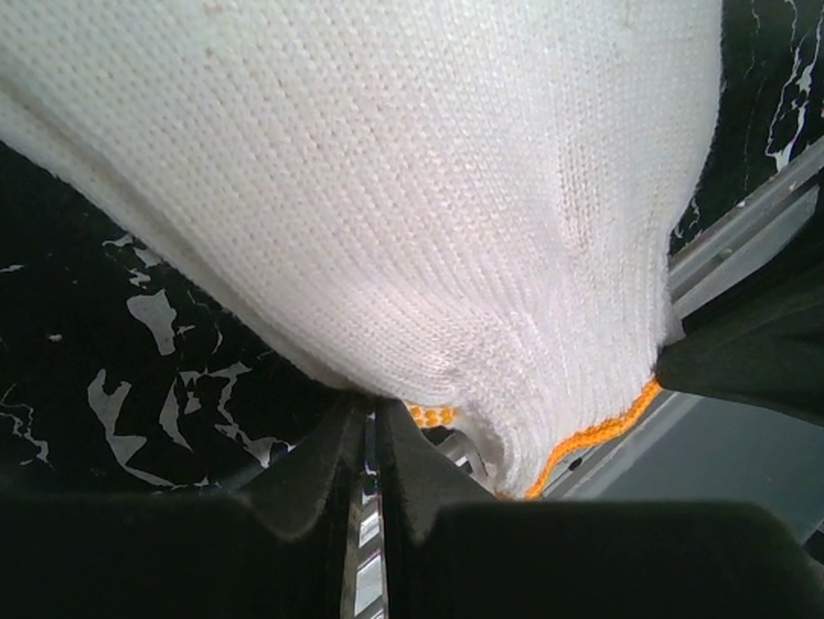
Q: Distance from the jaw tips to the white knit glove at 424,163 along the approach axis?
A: About 14 mm along the axis.
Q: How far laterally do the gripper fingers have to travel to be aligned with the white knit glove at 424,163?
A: From here, 11 mm right.
